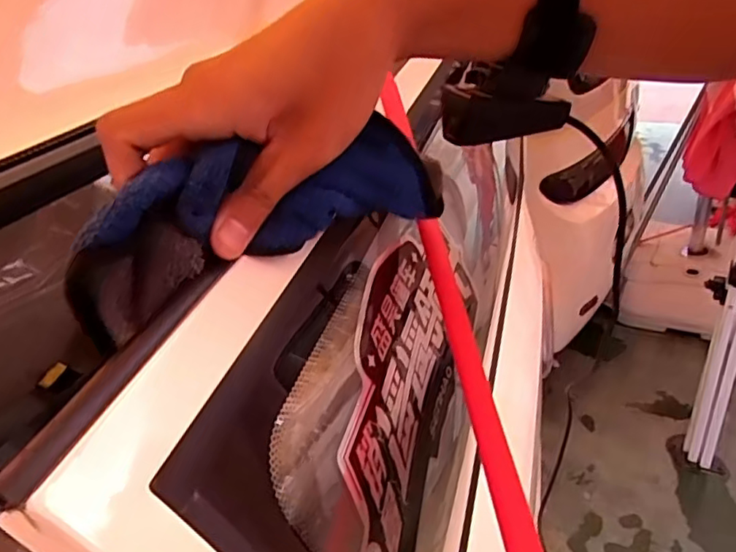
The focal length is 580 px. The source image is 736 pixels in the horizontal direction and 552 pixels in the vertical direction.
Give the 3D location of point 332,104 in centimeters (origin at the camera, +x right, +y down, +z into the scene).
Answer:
(-1.5, -7.4, 25.1)

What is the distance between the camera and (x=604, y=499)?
71.26 inches

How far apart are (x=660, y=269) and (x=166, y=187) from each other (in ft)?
9.192

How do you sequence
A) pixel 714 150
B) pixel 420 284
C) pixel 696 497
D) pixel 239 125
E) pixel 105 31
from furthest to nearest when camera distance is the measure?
pixel 714 150, pixel 696 497, pixel 105 31, pixel 420 284, pixel 239 125

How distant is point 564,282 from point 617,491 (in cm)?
68.7

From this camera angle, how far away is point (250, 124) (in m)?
0.238

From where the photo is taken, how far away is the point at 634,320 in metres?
2.496

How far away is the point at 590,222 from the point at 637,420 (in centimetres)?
81.0

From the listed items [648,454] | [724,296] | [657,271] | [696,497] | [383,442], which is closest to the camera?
[383,442]

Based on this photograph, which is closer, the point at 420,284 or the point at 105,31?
the point at 420,284

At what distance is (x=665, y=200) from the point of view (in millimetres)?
2567

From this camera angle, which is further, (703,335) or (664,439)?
(703,335)

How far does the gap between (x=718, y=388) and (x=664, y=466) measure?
0.382 metres

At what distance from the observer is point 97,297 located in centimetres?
22.5

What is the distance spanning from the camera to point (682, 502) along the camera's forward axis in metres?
1.768

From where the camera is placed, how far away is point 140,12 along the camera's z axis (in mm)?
581

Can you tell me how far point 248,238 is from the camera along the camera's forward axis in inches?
9.77

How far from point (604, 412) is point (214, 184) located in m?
2.232

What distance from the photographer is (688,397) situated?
7.030 feet

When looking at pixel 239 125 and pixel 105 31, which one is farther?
pixel 105 31

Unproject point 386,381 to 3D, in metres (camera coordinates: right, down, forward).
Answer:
(0.011, 0.060, 0.329)

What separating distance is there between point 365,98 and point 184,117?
0.263ft

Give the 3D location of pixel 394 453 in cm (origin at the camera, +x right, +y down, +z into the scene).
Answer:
(1.5, 9.8, 32.0)
